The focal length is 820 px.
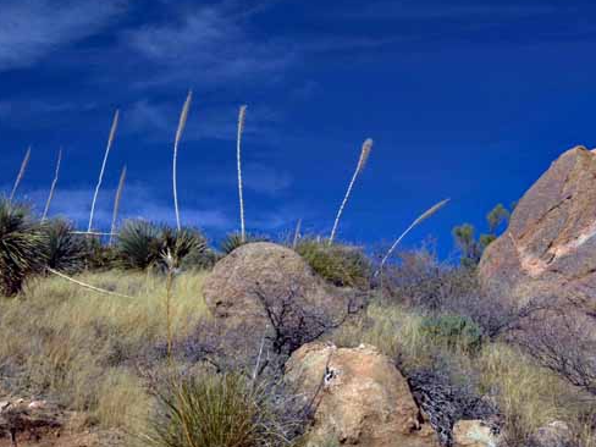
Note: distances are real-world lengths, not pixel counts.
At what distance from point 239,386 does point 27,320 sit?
551cm

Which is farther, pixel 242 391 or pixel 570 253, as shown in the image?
pixel 570 253

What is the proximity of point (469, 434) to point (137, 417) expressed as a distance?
10.8 feet

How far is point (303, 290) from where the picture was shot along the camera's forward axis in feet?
38.3

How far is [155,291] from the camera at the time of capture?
47.7 ft

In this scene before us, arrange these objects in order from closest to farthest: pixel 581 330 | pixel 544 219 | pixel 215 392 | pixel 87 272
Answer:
pixel 215 392 → pixel 581 330 → pixel 544 219 → pixel 87 272

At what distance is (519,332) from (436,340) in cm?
175

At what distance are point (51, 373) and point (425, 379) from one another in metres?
4.23

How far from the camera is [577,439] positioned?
24.8ft

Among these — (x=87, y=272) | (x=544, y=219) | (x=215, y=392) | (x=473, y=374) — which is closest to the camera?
(x=215, y=392)

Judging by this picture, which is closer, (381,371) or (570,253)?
(381,371)

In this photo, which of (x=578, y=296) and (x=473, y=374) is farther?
(x=578, y=296)

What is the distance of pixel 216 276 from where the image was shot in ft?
41.1

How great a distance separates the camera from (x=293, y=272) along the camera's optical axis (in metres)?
12.2

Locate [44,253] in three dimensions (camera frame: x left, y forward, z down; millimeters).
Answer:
(4518, 14949, 533)

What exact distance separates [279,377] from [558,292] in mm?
6607

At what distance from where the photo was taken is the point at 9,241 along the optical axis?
1400 centimetres

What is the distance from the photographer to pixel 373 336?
9.64m

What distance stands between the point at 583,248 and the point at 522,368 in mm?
4050

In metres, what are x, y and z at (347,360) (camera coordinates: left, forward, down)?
(-0.47, 7.74, 1.30)

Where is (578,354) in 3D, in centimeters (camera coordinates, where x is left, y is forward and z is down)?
(-305, 875, 143)

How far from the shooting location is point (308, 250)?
647 inches

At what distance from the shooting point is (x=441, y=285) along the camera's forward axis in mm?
14823
